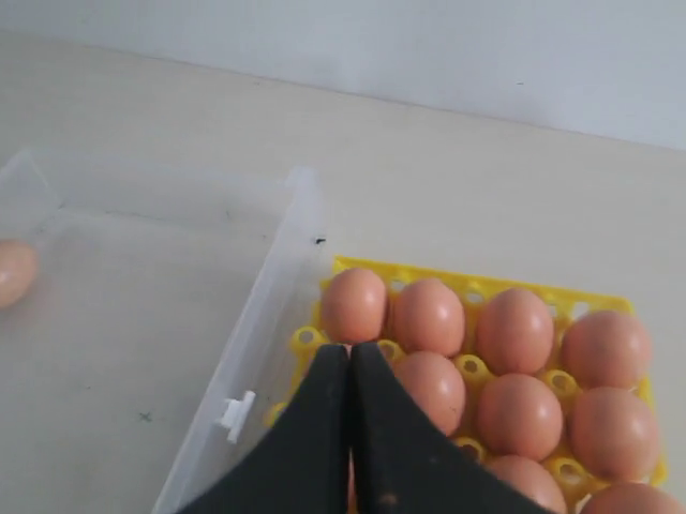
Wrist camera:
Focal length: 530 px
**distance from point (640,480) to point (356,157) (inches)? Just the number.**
13.1

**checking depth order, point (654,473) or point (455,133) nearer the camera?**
point (654,473)

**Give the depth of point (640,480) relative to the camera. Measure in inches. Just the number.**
9.7

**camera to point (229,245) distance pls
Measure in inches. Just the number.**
16.6

